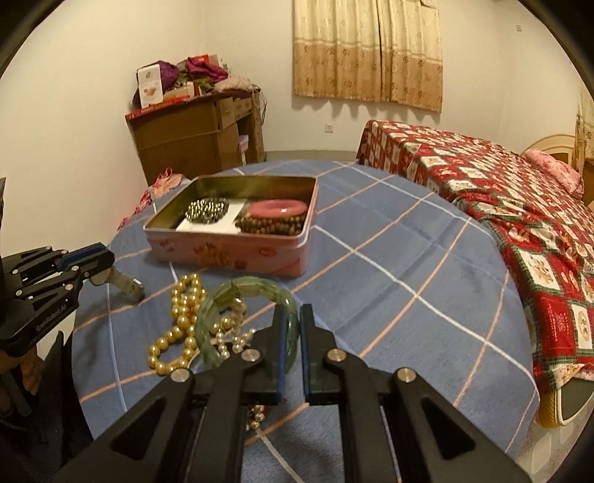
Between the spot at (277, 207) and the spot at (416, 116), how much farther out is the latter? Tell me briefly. by 149.1 cm
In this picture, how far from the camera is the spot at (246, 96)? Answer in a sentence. I'd say 143.7 cm.
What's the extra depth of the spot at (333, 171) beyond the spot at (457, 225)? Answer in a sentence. It's 15.4 cm farther away.
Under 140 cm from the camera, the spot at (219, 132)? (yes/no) Yes
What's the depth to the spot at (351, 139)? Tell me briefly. Roughly 209.6 cm from the viewpoint.
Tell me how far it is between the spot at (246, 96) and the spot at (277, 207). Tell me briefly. About 165.8 cm.
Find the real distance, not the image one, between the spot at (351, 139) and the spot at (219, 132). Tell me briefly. Approximately 153.9 cm.
